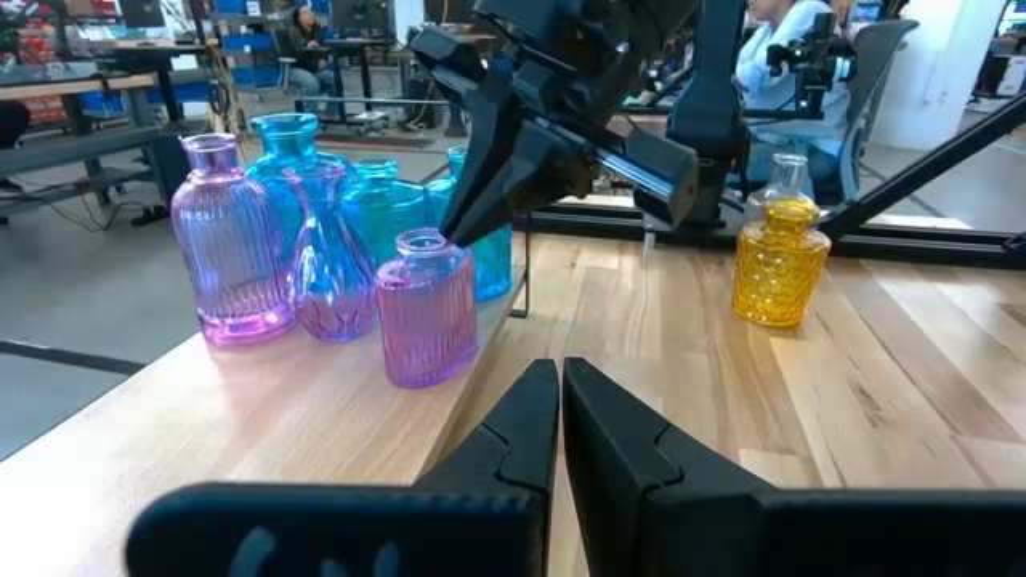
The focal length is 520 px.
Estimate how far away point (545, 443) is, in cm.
6.8
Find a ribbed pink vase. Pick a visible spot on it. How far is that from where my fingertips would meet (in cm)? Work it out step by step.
Where the fingertips would meet: at (564, 383), depth ≈ 11.0 cm
Ribbed pink vase: at (427, 308), depth ≈ 29.8 cm
Ahead = object depth − fingertip depth = 29.8 − 11.0 = 18.8 cm
Right of the fingertips ≈ -6.1 cm
Down from the fingertips ≈ -1.0 cm
Total distance = √(ahead² + right² + down²) = √(18.8² + (-6.1)² + (-1.0)²) = 19.8 cm
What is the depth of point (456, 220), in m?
0.290
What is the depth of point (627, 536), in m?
0.065
